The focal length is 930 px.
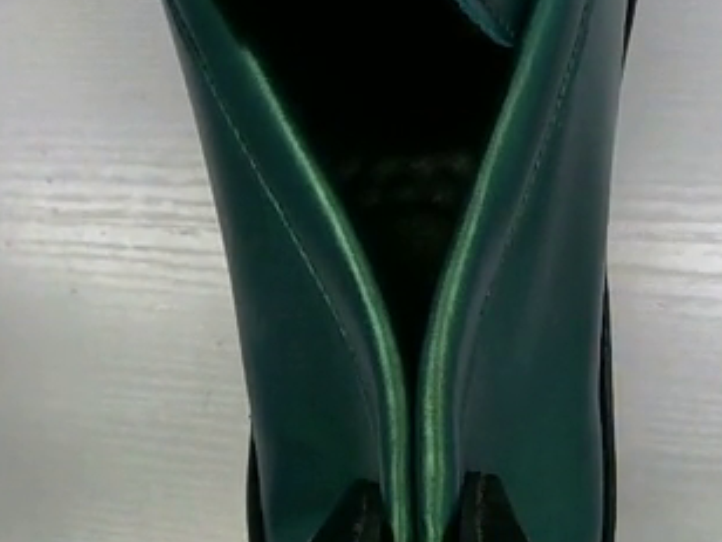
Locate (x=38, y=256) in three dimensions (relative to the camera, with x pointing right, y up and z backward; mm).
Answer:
(-98, 3, -298)

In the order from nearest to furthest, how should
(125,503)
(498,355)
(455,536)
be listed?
1. (455,536)
2. (498,355)
3. (125,503)

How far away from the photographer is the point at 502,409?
140 mm

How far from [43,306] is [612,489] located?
0.596 ft

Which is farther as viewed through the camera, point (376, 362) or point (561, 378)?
point (561, 378)

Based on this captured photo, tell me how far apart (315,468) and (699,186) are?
172 mm

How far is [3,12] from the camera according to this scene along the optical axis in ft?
1.007

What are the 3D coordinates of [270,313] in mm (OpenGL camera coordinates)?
(-14, -7, -153)

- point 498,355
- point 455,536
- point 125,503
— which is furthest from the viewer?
point 125,503

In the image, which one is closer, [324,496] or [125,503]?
[324,496]

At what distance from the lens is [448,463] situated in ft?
0.395

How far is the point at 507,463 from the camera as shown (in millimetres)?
142

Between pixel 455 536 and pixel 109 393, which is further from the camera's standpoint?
pixel 109 393

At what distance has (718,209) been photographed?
0.888 feet

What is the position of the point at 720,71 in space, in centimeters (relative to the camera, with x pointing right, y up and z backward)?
(10.7, 5.9, -27.4)

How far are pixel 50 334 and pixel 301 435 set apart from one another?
6.51 inches

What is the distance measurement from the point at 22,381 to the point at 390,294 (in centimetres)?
19.6

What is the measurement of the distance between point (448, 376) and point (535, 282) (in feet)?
0.090

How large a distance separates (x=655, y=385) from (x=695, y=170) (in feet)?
0.215

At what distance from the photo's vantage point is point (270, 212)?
14.6cm

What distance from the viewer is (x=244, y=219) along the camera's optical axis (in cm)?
15.2

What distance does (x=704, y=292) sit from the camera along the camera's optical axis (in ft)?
0.882

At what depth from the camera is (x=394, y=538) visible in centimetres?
11.7
